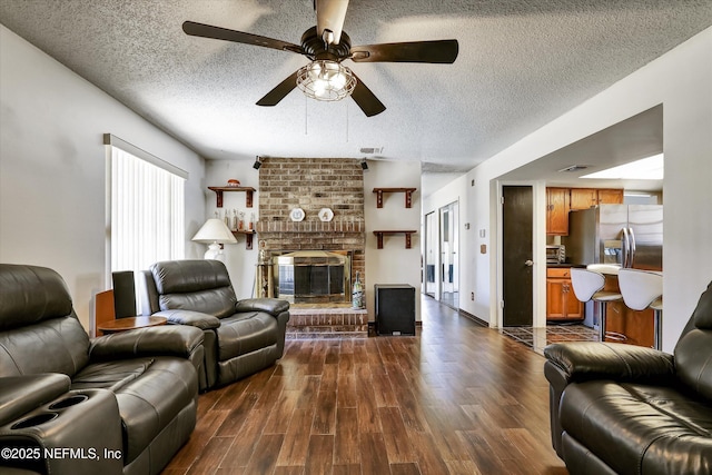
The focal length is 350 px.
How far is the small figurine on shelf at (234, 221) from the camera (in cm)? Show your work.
Edge pixels: (234, 208), (234, 230)
True span ≈ 31.1 cm
Apparent span = 230 − 208 = 22 px
Distance from the camera = focal length × true span / apparent span = 350 × 31.1 / 22 = 494.8 cm
